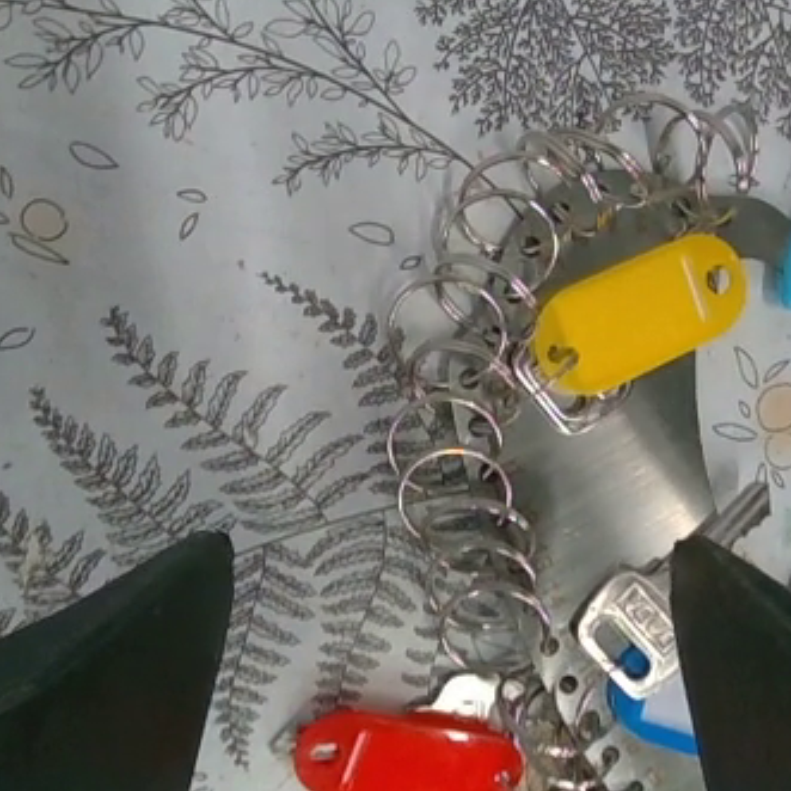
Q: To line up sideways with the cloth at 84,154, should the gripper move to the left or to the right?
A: Left
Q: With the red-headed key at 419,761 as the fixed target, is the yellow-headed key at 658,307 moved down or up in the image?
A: Down
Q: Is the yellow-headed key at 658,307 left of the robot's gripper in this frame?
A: No
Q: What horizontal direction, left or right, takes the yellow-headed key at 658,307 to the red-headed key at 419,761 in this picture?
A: Left
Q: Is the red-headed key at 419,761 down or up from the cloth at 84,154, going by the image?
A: Down
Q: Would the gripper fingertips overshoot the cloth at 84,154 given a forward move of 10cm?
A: Yes
